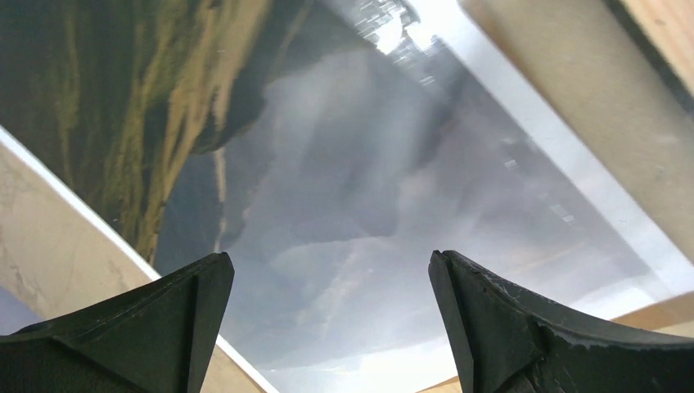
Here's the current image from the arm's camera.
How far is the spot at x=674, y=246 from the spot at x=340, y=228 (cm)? Best guess: 15.3 cm.
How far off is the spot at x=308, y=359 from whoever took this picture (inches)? Roughly 10.4 in from the viewpoint.
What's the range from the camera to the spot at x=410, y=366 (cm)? That's 22.9 cm.
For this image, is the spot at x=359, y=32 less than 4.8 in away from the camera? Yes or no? no
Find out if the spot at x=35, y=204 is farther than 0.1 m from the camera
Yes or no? yes
